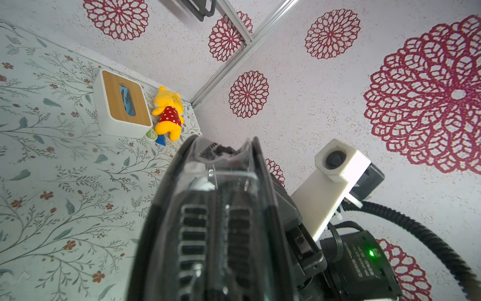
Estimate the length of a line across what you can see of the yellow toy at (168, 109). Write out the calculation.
Real size ≈ 16.4 cm
Opposite edges: (165, 133), (172, 91)
Apparent size = √((172 - 165)² + (133 - 91)²) = 43 px
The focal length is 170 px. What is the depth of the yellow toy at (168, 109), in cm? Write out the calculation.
Depth = focal length · real size / apparent size = 170 · 16.4 / 43 = 64.8 cm
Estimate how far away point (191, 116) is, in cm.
82.3
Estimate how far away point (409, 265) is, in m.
0.483
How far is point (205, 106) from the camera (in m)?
0.923
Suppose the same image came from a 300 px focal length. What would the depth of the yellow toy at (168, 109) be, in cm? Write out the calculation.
Depth = focal length · real size / apparent size = 300 · 16.4 / 43 = 114.4 cm
